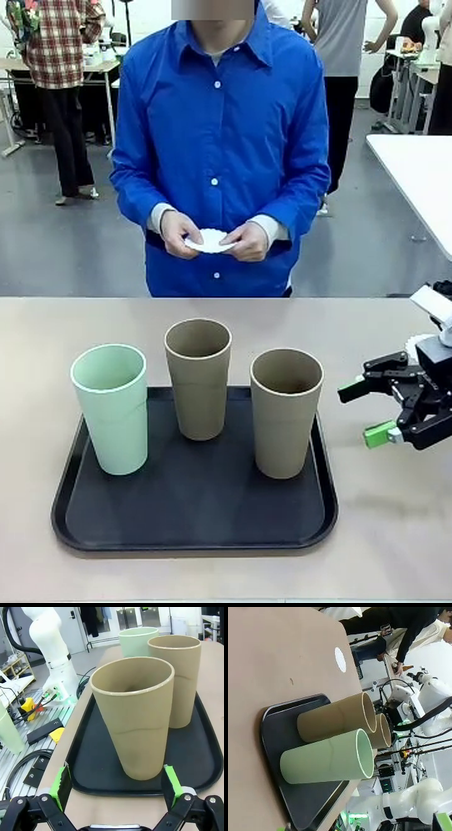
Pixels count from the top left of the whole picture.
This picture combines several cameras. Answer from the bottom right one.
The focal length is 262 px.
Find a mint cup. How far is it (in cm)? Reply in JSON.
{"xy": [329, 764], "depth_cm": 41.2}
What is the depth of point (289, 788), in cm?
46.7
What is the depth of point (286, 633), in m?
0.599
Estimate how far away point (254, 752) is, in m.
0.405
